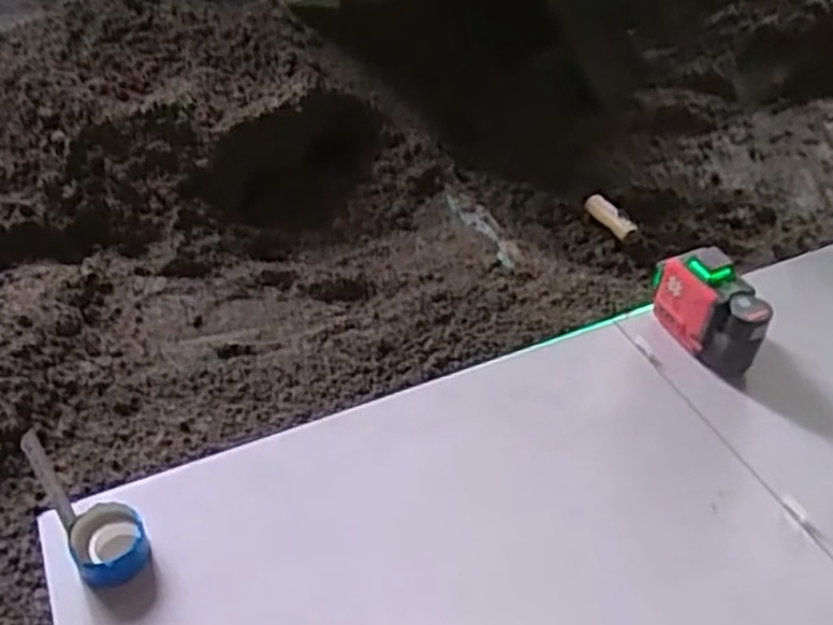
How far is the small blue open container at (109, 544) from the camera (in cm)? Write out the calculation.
Opposite edges: (110, 502), (110, 587)
Real size: about 8.9 cm
Size in the image = 587 - 502 = 85 px
Focal length: about 830 px
Distance = focal length * real size / size in the image = 830 * 8.9 / 85 = 86.9 cm
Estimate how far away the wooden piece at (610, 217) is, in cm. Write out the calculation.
Opposite edges: (588, 197), (631, 235)
Real size: about 8.9 cm
Size in the image = sqrt((631 - 588)^2 + (235 - 197)^2) = 57 px
Distance = focal length * real size / size in the image = 830 * 8.9 / 57 = 129.6 cm
